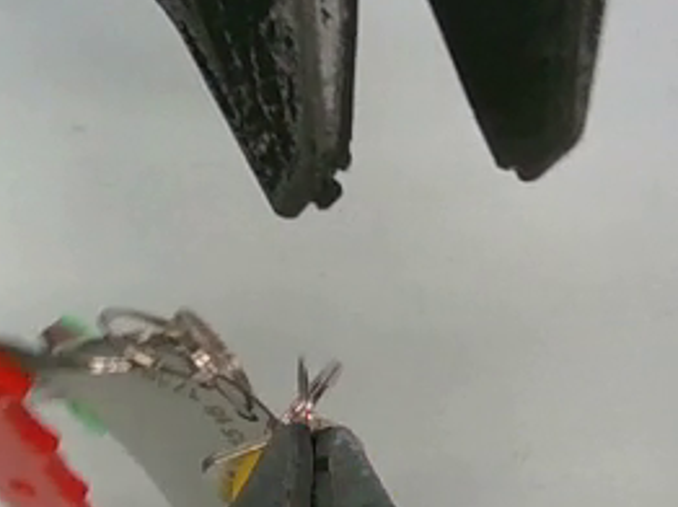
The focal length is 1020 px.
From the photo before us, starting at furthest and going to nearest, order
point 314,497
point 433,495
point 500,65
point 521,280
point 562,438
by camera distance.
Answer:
point 521,280 → point 562,438 → point 433,495 → point 500,65 → point 314,497

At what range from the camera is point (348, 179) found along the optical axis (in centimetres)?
43.6

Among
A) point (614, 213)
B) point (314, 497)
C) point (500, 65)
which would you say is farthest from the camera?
point (614, 213)

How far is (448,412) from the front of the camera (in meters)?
0.40

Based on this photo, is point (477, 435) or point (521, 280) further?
point (521, 280)

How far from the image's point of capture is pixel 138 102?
0.42 metres

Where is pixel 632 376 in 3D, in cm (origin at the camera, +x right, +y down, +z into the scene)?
(12.7, 5.4, 43.7)

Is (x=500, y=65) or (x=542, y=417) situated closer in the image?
(x=500, y=65)

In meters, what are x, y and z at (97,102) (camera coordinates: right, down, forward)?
(-0.098, -0.061, 0.413)

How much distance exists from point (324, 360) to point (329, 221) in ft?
0.21

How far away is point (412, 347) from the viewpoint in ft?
1.34

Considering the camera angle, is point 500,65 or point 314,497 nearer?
point 314,497

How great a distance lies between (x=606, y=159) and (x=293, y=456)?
15.62 inches

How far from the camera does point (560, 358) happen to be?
429 mm

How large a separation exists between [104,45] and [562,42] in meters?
0.33

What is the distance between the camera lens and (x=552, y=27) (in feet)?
0.43

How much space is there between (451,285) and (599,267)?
0.252 ft

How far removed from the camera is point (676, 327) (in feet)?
1.50

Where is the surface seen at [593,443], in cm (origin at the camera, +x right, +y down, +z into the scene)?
(10.5, 7.9, 41.5)

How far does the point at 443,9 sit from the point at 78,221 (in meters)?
0.27

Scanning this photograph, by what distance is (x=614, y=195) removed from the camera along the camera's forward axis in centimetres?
48.3

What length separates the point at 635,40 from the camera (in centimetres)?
53.8

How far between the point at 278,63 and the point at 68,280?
27.1cm
